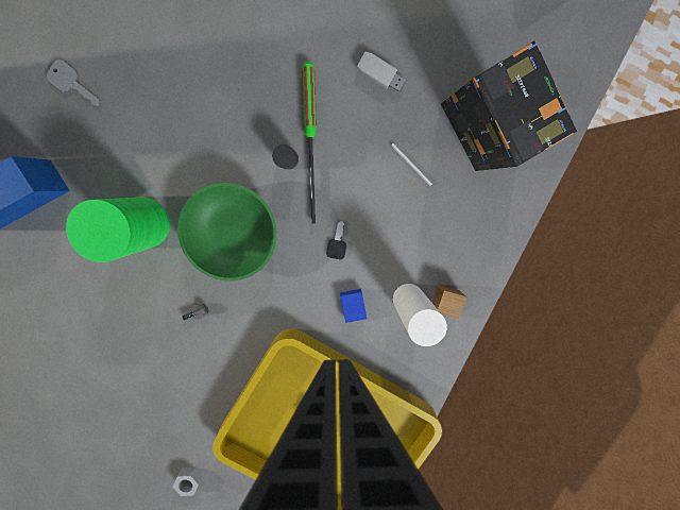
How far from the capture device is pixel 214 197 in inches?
14.54

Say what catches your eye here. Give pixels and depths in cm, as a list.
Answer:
- screwdriver (309, 120): 35.9 cm
- cap (285, 156): 34.5 cm
- key (337, 244): 39.0 cm
- bowl (226, 232): 38.5 cm
- block (353, 305): 39.2 cm
- cylinder (419, 316): 31.8 cm

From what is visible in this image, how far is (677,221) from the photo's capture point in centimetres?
61.2

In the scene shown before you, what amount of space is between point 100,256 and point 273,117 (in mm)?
200

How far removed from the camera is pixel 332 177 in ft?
1.25

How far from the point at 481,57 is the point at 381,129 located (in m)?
0.12

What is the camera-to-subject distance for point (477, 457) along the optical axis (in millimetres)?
852

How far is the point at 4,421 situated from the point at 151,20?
460mm

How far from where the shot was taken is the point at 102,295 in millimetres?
399

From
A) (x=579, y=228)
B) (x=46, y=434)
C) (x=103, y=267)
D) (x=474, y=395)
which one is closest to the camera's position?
(x=103, y=267)

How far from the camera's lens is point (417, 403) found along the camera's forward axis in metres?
0.41

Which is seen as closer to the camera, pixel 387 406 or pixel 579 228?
pixel 387 406

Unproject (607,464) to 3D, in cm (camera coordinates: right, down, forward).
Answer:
(40.0, 31.4, 56.1)

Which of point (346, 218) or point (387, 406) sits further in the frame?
point (387, 406)

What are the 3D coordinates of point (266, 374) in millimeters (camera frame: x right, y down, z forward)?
(-82, 132, 415)

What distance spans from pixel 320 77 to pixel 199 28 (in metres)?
0.12

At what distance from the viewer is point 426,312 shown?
0.32 meters

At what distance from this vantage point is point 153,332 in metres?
0.41
